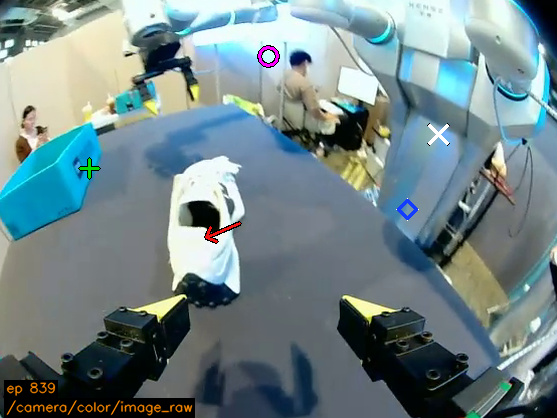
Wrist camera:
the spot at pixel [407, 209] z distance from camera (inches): 25
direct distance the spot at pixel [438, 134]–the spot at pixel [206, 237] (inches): 25
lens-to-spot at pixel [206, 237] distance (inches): 8
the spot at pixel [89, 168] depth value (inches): 18
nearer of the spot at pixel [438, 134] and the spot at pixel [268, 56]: spot at pixel [438, 134]
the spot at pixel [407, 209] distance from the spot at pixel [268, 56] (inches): 78
